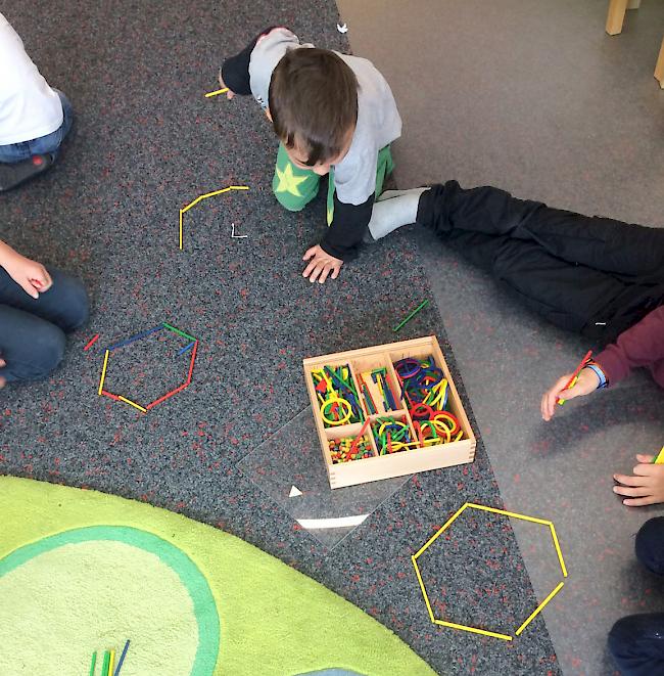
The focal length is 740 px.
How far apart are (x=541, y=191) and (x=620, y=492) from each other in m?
0.66

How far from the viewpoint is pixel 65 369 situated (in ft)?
4.46

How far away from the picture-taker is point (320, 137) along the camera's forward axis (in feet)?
3.69

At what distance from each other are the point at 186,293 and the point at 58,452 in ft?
1.24

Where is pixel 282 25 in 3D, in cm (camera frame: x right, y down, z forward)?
(-12, -78, 185)

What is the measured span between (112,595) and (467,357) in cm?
71

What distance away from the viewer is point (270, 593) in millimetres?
1123

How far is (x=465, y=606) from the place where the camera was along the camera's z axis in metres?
1.11

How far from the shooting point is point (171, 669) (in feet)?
3.50

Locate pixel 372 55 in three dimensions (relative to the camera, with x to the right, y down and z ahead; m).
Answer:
(0.10, -0.69, 1.80)

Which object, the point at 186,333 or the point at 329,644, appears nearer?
the point at 329,644

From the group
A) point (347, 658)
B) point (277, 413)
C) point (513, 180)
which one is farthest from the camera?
point (513, 180)

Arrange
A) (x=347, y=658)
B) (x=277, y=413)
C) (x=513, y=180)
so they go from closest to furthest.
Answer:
(x=347, y=658)
(x=277, y=413)
(x=513, y=180)

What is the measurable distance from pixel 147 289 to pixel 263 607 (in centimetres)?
65

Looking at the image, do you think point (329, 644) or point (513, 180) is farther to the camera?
point (513, 180)

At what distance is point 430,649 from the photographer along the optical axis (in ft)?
3.53

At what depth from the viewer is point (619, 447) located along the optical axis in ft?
4.06

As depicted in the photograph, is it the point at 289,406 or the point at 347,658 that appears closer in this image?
the point at 347,658

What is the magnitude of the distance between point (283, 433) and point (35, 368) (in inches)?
18.0

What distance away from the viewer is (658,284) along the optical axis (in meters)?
1.28

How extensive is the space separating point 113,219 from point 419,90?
762 millimetres

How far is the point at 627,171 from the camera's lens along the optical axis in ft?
5.15

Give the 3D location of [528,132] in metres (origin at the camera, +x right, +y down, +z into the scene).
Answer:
(0.44, -0.46, 1.65)
